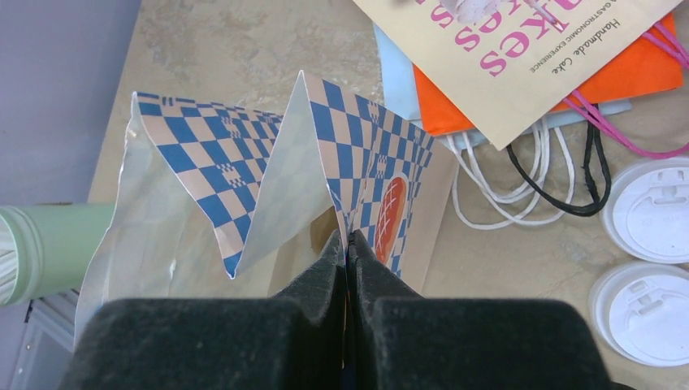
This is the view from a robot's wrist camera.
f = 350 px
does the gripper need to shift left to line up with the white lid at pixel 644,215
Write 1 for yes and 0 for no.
0
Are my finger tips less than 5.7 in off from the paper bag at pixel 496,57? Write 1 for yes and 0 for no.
0
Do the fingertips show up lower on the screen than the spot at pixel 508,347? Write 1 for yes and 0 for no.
0
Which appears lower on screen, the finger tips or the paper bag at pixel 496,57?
the finger tips
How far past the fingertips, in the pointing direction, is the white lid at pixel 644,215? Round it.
approximately 3 in
